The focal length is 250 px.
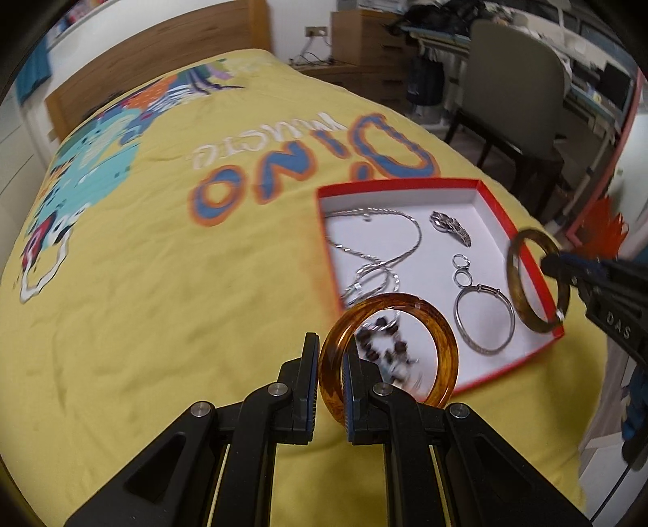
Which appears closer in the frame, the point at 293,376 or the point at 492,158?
the point at 293,376

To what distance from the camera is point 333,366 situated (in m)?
0.102

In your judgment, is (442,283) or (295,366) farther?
(442,283)

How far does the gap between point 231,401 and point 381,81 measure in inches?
71.35

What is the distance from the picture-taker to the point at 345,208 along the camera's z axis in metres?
0.260

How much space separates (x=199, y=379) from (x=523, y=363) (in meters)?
0.285

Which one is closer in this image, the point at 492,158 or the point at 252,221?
the point at 252,221

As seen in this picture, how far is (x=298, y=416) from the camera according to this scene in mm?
66

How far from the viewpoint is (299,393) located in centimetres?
7.4

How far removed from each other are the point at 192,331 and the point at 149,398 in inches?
3.07

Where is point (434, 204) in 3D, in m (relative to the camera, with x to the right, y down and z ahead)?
(0.127, -0.086, 0.272)

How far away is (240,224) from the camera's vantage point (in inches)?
10.22

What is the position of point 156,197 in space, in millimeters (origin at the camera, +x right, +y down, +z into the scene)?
(-257, -117, 294)

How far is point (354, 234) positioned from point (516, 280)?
163 mm

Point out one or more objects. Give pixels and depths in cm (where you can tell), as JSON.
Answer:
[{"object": "amber bangle", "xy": [442, 328]}, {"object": "red box", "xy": [405, 187], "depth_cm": 25.0}, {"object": "silver hoop", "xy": [484, 320]}, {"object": "yellow dinosaur bedspread", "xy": [162, 284], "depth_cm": 21.8}]

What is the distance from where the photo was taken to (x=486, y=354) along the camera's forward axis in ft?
0.601

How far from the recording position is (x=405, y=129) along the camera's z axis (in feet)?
1.321

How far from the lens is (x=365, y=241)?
248 millimetres
